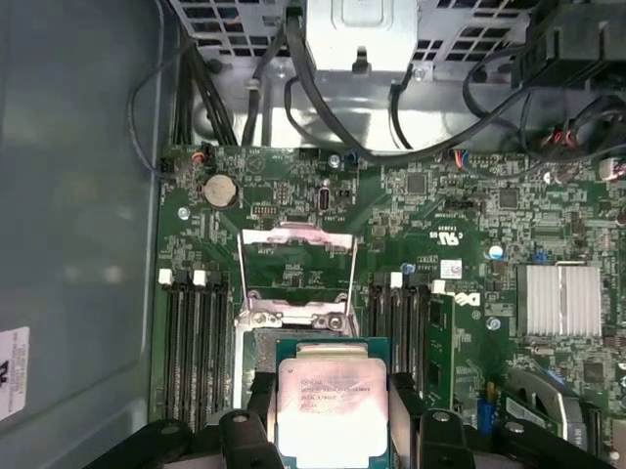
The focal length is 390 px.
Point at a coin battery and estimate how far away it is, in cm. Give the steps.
Position in the image: (221, 190)
Edge pixels: (209, 177), (232, 205)
Size in the image = sqrt((232 - 209)^2 + (205 - 177)^2) = 36 px
Real size ≈ 2.3 cm
Distance = focal length * real size / size in the image = 390 * 2.3 / 36 = 24.9 cm
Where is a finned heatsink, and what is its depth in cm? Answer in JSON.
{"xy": [558, 299], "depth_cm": 22.5}
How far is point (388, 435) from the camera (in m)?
0.154
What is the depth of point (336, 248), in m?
0.241
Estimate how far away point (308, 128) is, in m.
0.262
